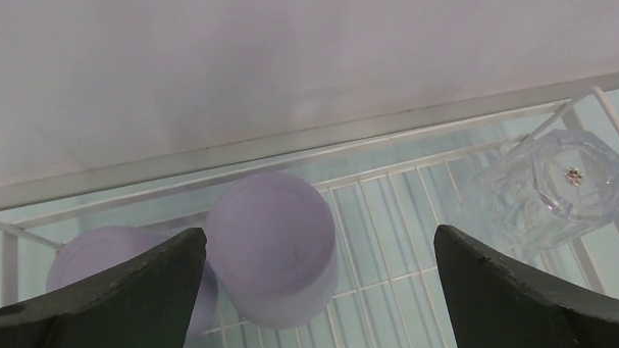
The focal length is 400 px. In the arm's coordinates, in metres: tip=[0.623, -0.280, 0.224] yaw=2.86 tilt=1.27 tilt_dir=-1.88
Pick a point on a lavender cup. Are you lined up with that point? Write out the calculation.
Lavender cup: pixel (271, 258)
Spot straight below the gripper: (314, 258)
Error right in the picture ≈ -0.020 m
Error up in the picture ≈ 0.000 m
Picture right, in the arm's axes = (cos(yaw), sin(yaw)) = (cos(2.86), sin(2.86)) = (-0.961, 0.278)
Picture up, in the arm's axes = (-sin(yaw), cos(yaw)) = (-0.278, -0.961)
Move = error right × picture right + error up × picture up = -0.020 × (-0.961, 0.278) + 0.000 × (-0.278, -0.961) = (0.019, -0.006) m
Goal = tip + move = (0.623, -0.280) + (0.019, -0.006) = (0.642, -0.286) m
Length of the move = √(0.019² + (-0.006)²) = 0.01992 m
Lined up (within 0.02 m)? 0.01992 < 0.02, so yes
